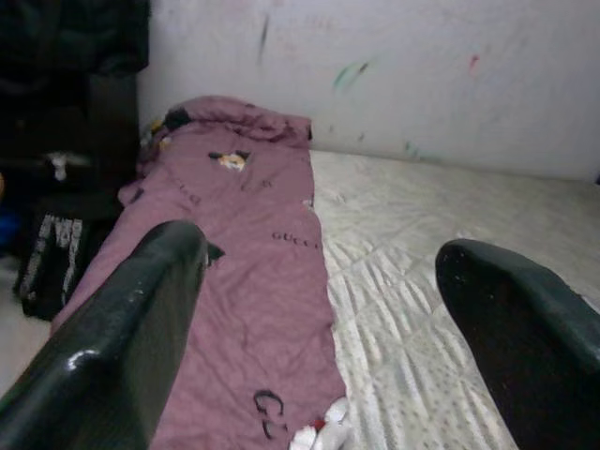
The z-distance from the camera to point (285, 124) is 127.7 cm.
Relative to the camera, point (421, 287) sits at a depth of 78.3 cm.
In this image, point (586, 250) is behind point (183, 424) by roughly 61.8 cm.
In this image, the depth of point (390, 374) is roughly 57.9 cm.
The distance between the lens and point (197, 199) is 90.3 cm.
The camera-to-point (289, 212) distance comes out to 90.3 cm.
